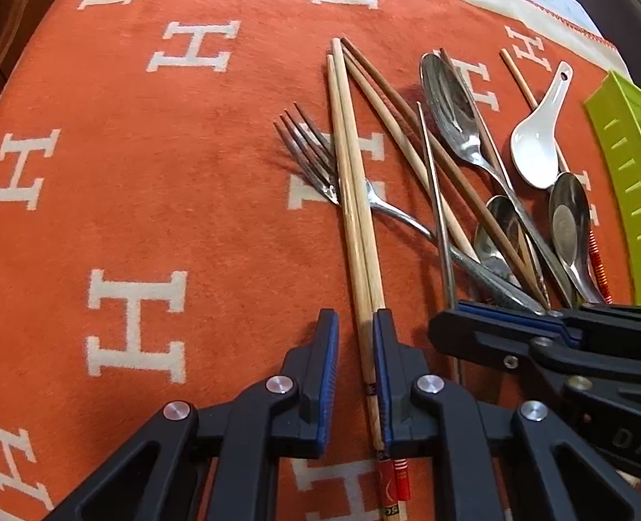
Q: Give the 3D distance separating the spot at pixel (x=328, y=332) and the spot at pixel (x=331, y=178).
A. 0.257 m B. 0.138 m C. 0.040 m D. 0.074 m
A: D.
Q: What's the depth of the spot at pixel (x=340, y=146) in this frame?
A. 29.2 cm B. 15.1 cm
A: B.
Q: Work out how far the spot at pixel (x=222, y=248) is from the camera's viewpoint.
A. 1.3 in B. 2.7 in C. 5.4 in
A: C.
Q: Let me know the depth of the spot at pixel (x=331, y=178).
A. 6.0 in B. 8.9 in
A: A.
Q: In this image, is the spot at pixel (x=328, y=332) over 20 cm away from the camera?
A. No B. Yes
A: A.
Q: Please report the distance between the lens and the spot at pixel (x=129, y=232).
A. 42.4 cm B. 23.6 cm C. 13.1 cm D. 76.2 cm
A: C.
